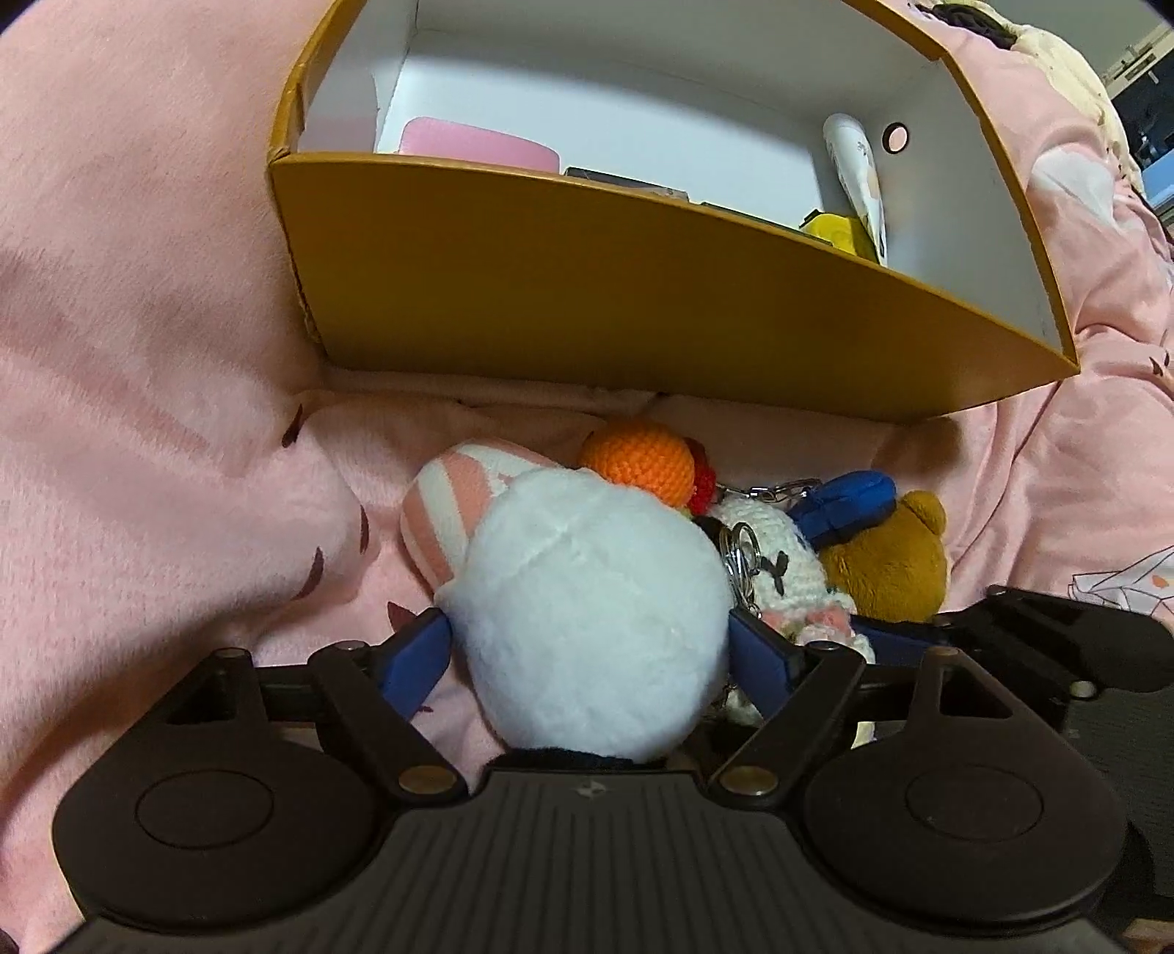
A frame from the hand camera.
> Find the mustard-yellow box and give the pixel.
x=624, y=294
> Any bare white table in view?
no
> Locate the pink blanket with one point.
x=147, y=368
